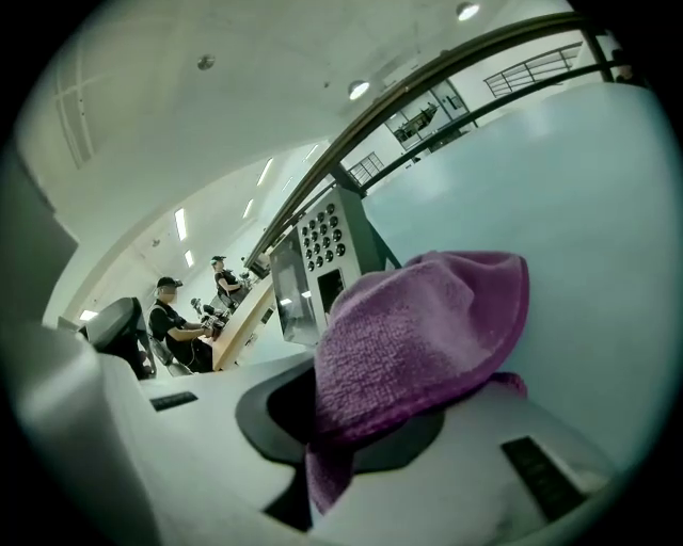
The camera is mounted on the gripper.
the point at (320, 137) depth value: 3.37 m
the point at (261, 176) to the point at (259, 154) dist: 2.87 m
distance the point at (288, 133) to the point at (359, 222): 3.71 m
